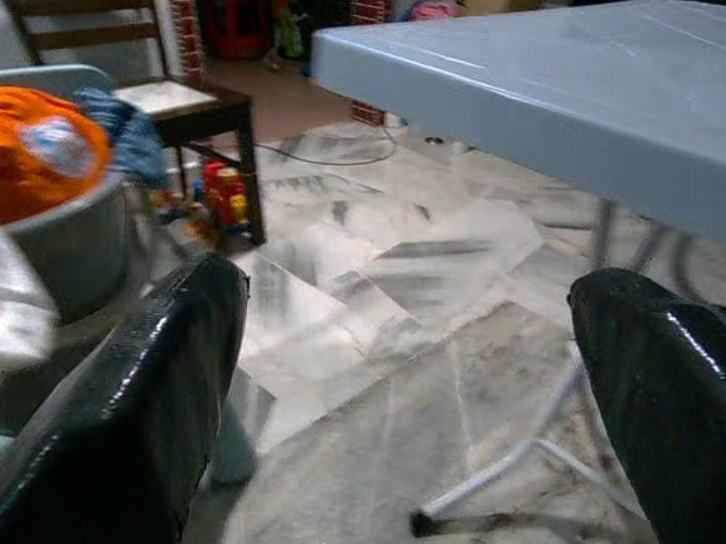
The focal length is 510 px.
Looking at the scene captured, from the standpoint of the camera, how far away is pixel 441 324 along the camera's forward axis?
1240mm

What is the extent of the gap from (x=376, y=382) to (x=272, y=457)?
10.53 inches

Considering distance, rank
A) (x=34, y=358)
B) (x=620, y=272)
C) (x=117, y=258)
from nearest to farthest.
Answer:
1. (x=620, y=272)
2. (x=34, y=358)
3. (x=117, y=258)

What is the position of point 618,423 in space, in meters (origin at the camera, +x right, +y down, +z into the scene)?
(0.044, 0.026, 0.086)

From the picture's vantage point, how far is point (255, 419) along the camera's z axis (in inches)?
39.59

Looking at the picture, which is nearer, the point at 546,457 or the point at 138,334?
the point at 138,334

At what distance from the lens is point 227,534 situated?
824 mm

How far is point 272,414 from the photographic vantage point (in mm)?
1015

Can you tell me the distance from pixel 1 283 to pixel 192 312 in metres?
0.435

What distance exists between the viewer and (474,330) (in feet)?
4.021

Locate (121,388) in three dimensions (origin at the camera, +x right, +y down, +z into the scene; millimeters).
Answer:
(-28, 14, 59)

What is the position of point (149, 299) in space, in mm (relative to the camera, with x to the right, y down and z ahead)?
(-32, 4, 75)

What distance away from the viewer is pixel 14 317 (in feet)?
1.327

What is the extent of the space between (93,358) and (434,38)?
443mm

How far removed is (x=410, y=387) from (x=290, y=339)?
30.4 cm

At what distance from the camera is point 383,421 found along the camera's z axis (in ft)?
3.304

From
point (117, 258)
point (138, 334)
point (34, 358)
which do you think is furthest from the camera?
point (117, 258)

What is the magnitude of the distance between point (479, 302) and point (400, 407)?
0.403 m

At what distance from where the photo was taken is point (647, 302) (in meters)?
0.077

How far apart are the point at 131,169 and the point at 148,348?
589mm

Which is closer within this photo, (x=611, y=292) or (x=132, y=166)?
(x=611, y=292)

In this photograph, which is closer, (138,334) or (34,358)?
(138,334)

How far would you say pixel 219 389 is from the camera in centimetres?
8.5
